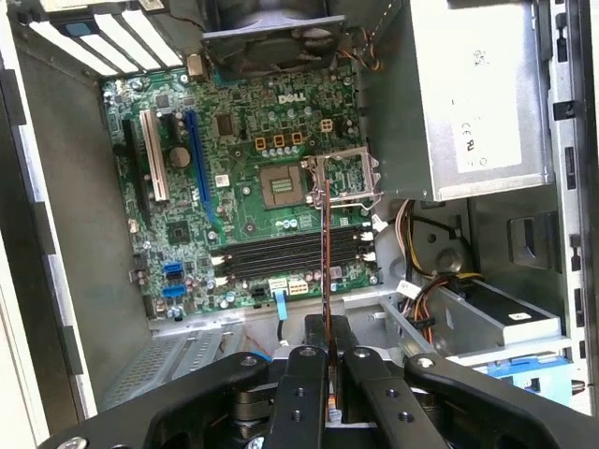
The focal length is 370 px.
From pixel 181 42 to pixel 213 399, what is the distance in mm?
296

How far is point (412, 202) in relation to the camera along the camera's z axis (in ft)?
1.208

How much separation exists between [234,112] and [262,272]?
0.532 ft

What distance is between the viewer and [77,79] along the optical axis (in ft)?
1.055

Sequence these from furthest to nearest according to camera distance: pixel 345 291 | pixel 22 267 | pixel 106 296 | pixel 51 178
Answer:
pixel 345 291 → pixel 106 296 → pixel 51 178 → pixel 22 267

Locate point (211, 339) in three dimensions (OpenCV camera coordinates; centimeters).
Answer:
(-8.7, 10.8, 36.0)

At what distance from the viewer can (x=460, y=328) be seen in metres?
0.316

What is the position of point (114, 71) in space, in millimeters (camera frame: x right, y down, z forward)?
(-175, -148, 345)

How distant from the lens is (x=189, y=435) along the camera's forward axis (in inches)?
3.62

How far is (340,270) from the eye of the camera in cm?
38.0

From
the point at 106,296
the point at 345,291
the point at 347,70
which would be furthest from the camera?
the point at 345,291

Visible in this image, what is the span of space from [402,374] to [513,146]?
0.194 meters

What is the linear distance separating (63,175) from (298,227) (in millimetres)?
208

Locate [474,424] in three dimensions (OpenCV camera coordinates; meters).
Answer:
(0.045, 0.050, 0.094)

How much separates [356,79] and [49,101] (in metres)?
0.268

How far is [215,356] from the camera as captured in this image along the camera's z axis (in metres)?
0.320

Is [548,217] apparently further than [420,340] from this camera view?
No

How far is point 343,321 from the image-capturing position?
0.521 ft

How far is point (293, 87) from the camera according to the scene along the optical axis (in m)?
0.364

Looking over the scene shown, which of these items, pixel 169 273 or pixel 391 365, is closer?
pixel 391 365

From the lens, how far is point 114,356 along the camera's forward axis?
31.0 centimetres

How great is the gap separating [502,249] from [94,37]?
1.239ft

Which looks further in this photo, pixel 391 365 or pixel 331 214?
pixel 331 214
